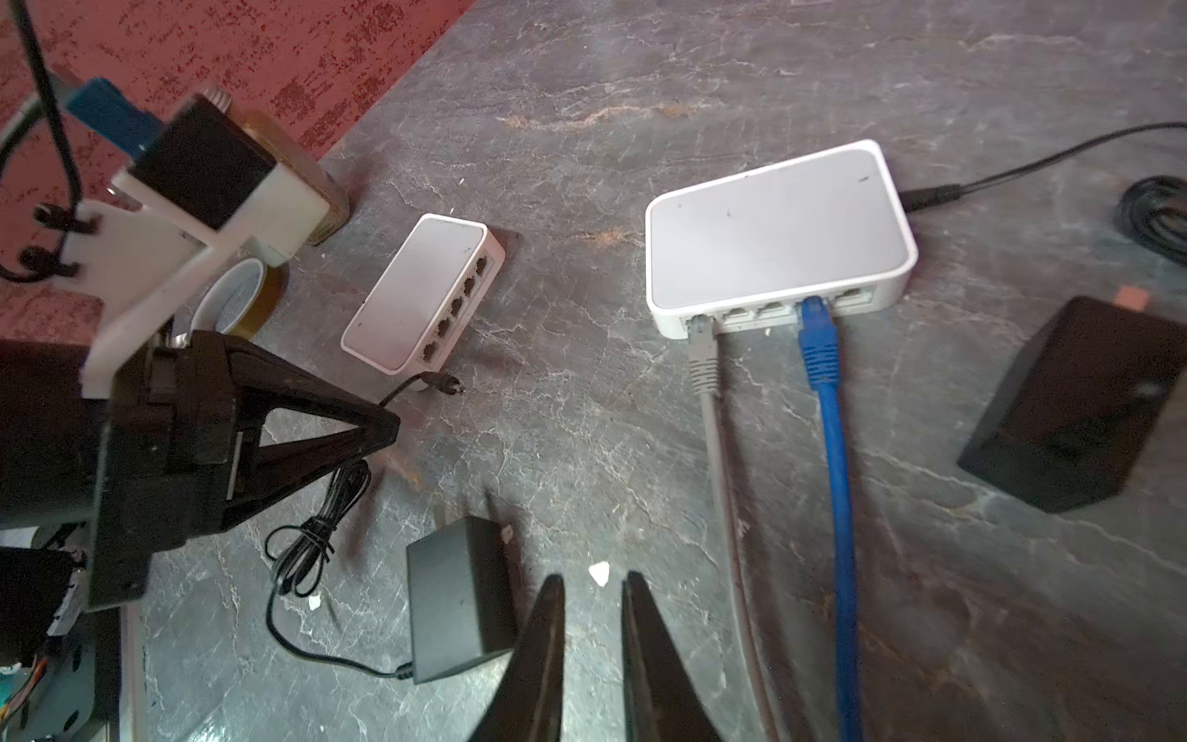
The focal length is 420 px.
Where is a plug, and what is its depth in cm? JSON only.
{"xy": [442, 385], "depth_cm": 23.8}
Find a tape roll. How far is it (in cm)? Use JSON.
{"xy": [237, 295], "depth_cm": 37.0}
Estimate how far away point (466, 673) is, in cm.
17.3
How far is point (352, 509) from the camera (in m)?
0.234
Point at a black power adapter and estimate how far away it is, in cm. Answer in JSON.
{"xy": [459, 597], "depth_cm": 16.6}
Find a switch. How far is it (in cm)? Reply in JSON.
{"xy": [424, 295], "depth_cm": 25.5}
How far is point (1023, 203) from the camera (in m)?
0.170
